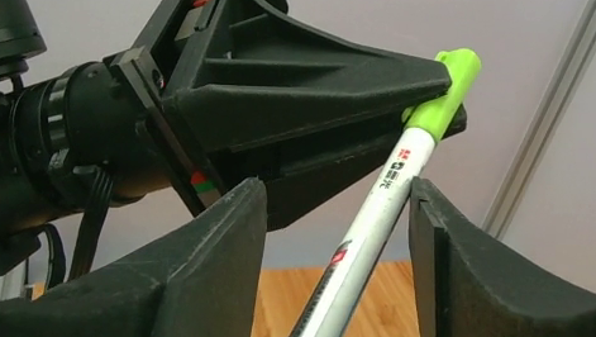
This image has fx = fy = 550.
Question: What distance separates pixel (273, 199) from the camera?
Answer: About 187 mm.

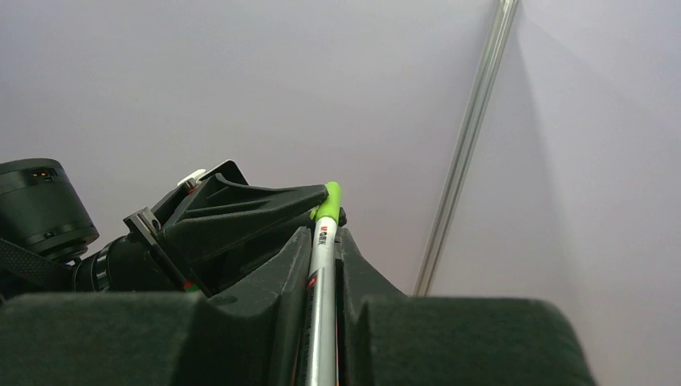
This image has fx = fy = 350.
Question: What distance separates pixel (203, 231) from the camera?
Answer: About 168 mm.

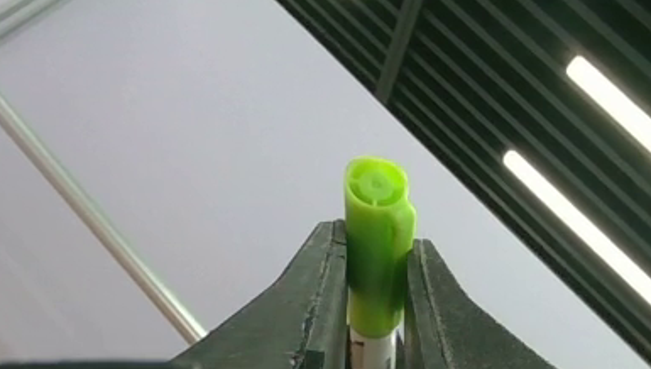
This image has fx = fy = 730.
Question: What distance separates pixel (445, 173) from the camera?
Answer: About 995 mm.

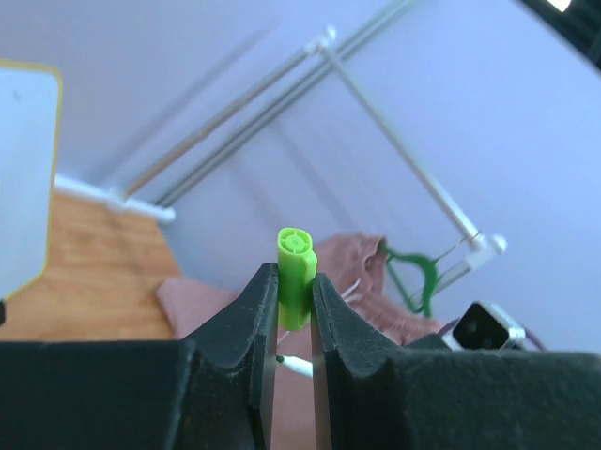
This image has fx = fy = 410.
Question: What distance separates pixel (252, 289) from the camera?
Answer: About 118 mm.

